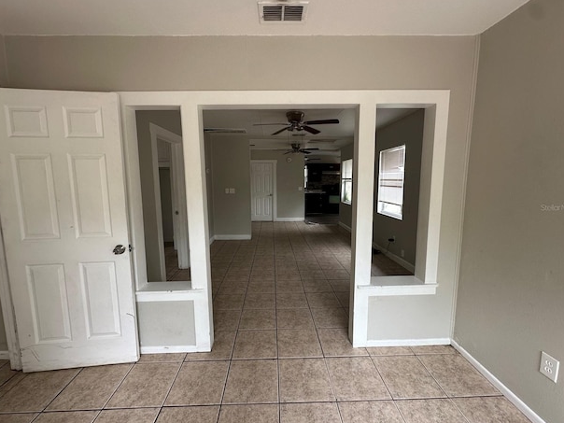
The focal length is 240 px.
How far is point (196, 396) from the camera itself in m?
1.63

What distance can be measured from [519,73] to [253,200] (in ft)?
23.5

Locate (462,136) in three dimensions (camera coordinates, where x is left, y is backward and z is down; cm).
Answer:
(-138, -187, -58)

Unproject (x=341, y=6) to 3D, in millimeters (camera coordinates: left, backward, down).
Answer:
(-356, -1442, -1247)

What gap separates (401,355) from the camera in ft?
6.62

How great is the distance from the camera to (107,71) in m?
1.72

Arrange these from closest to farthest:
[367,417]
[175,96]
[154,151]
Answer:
1. [367,417]
2. [175,96]
3. [154,151]

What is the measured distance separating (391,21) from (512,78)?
85 cm

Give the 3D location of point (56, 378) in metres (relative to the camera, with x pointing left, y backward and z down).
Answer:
(1.66, -1.76, 1.22)

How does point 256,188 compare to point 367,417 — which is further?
point 256,188

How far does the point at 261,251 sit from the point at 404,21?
4.03 meters

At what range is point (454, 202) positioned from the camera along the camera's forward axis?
1947 millimetres

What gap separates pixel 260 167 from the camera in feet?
26.5

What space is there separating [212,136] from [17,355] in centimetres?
457

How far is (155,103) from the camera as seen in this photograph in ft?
5.77

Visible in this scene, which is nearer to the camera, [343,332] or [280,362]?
[280,362]

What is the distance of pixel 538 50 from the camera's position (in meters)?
1.40

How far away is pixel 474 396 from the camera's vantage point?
165 centimetres

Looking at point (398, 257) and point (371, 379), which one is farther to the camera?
point (398, 257)

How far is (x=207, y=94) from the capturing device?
1768 mm

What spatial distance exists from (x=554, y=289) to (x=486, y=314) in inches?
21.6

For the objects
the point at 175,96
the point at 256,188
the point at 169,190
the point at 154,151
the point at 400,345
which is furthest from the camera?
the point at 256,188

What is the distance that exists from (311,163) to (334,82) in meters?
9.76
